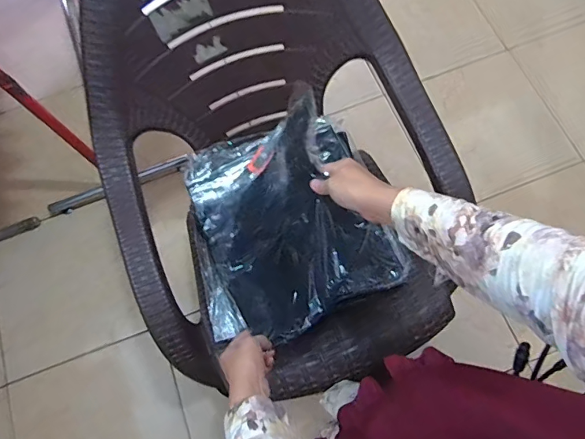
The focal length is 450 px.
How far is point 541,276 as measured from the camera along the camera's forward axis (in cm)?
36.6

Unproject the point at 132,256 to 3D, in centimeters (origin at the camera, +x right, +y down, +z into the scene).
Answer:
(-25.6, 5.9, 72.0)

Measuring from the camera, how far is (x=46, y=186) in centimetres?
133.3

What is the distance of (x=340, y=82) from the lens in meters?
1.347

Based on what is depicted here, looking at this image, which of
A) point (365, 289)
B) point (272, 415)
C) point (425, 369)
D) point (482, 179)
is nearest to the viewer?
point (272, 415)

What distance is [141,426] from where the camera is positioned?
3.709 feet

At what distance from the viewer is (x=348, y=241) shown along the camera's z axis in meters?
0.587

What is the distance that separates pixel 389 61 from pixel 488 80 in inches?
27.73

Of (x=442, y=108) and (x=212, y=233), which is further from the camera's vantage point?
(x=442, y=108)

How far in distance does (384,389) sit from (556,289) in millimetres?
244

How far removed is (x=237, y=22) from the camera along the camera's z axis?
31.07 inches

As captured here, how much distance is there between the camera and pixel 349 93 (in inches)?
53.19

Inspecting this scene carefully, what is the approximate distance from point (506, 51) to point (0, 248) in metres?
1.529

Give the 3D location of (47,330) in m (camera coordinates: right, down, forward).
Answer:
(-0.629, 0.285, 1.156)

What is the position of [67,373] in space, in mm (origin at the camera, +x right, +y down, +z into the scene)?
(-555, 379, 1111)

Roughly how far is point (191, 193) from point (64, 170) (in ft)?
2.454

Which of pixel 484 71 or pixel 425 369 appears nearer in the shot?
pixel 425 369

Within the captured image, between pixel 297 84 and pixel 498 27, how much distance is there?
88.6cm

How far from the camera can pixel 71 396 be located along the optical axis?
1.096 m

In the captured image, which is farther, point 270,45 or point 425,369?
point 270,45

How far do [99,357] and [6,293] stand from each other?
0.308m

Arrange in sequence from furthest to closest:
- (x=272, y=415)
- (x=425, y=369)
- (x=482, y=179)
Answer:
(x=482, y=179) > (x=425, y=369) > (x=272, y=415)

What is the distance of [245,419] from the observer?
0.472m
